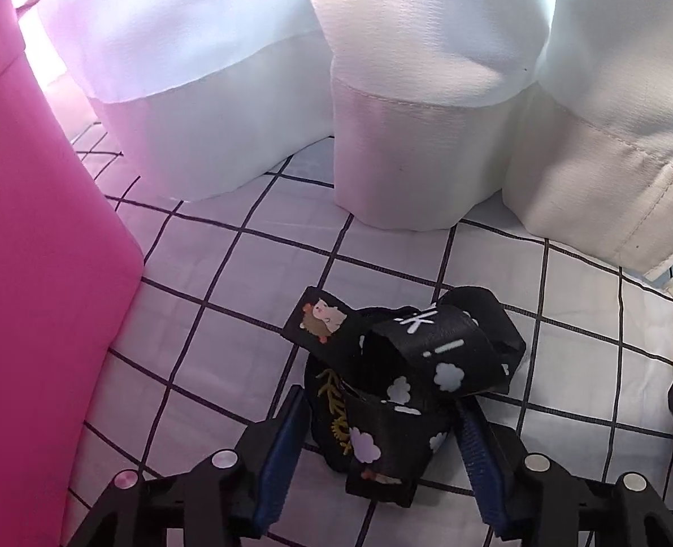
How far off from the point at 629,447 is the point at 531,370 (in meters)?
0.067

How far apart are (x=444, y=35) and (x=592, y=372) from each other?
144mm

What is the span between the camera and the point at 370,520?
0.340 feet

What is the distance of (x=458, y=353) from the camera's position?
0.095 metres

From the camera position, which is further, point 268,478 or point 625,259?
point 625,259

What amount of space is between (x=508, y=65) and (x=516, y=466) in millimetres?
110

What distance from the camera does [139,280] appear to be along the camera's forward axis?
15.7 centimetres

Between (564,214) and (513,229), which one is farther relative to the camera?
(513,229)

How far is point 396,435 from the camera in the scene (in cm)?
9.7

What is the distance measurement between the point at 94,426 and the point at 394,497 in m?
0.140

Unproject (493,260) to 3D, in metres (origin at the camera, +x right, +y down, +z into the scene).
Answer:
(0.071, -0.007, 0.148)

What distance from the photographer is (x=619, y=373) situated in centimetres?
11.7

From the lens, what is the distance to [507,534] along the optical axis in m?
0.053

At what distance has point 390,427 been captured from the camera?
0.097m

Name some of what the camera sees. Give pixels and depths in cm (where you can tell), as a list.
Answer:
- pink box (14, 269)
- grid-patterned cloth (580, 325): 12.9 cm
- tangled black strap (410, 370): 9.8 cm

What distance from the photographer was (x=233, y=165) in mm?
161

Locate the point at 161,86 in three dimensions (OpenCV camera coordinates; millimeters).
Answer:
(-70, -74, 109)

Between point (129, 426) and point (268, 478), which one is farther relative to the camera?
point (129, 426)
